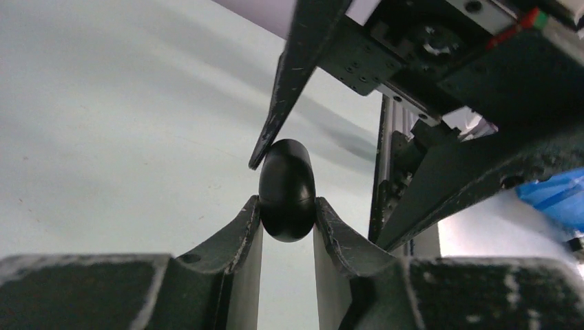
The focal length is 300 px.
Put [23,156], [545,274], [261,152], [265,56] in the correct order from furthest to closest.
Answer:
1. [265,56]
2. [23,156]
3. [261,152]
4. [545,274]

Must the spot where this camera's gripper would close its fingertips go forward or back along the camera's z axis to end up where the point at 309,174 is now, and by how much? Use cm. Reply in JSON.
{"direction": "back", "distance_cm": 1.9}

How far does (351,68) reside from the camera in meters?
0.17

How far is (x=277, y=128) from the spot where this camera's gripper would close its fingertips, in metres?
0.04

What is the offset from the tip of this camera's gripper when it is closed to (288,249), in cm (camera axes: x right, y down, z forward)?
(-0.7, 9.7, 25.8)

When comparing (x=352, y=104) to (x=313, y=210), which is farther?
(x=352, y=104)

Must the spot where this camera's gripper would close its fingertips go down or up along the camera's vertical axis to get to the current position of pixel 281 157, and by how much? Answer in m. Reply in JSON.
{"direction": "up", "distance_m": 0.022}

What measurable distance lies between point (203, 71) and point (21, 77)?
26.5 cm

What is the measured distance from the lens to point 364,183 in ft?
1.82

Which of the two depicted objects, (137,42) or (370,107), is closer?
(137,42)

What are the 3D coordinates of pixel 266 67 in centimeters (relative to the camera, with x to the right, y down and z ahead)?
(-6.2, -21.6, 65.4)

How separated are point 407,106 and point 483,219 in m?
0.58

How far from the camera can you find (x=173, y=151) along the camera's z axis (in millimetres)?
430

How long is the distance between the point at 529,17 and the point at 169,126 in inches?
17.60

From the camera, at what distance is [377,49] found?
5.83 inches

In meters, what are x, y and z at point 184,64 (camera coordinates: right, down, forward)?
(-0.207, -0.190, 0.555)

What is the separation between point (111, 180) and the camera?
1.210 feet

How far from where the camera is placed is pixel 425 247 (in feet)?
1.66

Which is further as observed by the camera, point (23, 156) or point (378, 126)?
point (378, 126)

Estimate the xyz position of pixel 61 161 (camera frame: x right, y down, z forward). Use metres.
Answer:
(-0.284, -0.004, 0.358)

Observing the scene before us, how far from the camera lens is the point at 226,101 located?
538 mm

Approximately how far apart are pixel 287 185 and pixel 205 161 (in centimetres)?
34.8

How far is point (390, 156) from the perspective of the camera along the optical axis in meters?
0.62

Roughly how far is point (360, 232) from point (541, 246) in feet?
1.59

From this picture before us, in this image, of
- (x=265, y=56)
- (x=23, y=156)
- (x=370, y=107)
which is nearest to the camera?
(x=23, y=156)

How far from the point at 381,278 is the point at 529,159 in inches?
4.75

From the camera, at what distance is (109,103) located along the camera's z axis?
43.7 cm
